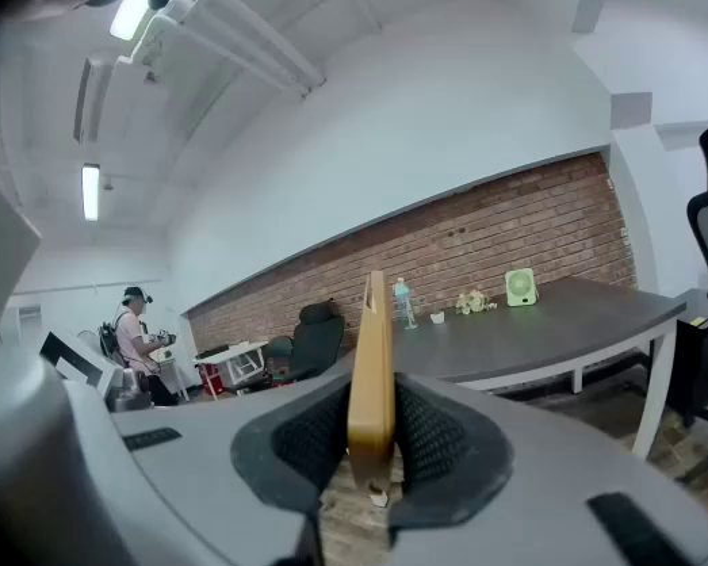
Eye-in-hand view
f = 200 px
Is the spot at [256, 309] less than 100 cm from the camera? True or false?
False
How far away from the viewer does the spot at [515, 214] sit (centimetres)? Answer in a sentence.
Seen from the camera, the spot at [515, 214] lies at a depth of 94.8 cm.
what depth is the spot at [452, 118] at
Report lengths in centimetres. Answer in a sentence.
In this image, the depth of the spot at [452, 118] is roughly 92.5 cm.
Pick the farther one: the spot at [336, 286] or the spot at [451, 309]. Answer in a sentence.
Of the two, the spot at [336, 286] and the spot at [451, 309], the farther is the spot at [336, 286].
